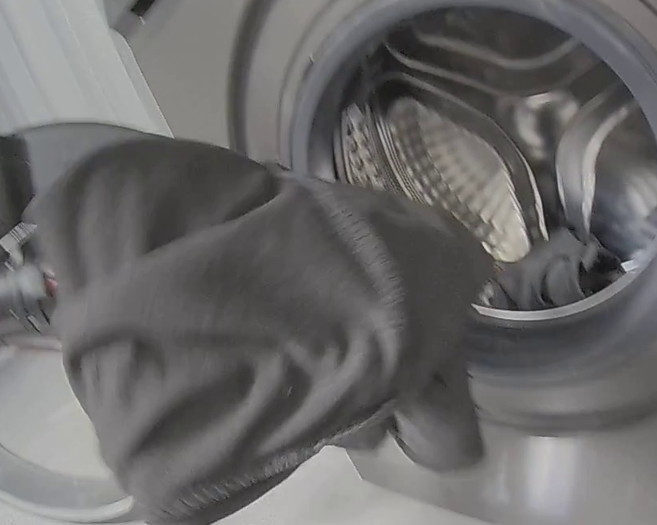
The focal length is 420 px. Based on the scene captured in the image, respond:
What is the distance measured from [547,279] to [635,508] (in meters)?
0.265

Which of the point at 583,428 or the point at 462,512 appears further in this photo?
the point at 462,512

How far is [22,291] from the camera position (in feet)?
0.664

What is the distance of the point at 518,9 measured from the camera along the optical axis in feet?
0.698

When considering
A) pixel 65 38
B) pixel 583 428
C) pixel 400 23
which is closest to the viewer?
pixel 400 23

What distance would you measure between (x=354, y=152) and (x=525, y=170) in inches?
9.50

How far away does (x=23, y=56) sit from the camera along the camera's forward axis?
160.0 cm

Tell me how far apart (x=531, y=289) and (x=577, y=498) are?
24.0 cm

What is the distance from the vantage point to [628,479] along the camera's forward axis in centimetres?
31.2

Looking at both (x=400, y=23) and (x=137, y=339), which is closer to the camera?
(x=137, y=339)

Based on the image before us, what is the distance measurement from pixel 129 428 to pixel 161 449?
0.011 meters

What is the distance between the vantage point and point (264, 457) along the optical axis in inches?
4.36

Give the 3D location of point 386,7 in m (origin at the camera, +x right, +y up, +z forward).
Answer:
(0.036, 0.170, 0.258)

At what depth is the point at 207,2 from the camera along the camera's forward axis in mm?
334

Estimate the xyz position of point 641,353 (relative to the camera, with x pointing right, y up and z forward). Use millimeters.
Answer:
(236, -61, 262)

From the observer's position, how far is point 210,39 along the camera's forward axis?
35.7 cm

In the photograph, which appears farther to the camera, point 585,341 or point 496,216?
point 496,216

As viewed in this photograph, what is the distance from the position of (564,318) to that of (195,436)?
34.7cm

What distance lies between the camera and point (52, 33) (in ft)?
4.468

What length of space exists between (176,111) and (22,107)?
214.3 centimetres

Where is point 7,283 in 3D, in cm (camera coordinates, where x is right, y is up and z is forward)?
(-18.0, -0.6, 20.2)

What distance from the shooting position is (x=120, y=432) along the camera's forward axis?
0.105 m

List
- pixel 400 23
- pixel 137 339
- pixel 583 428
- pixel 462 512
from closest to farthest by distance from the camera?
pixel 137 339, pixel 400 23, pixel 583 428, pixel 462 512
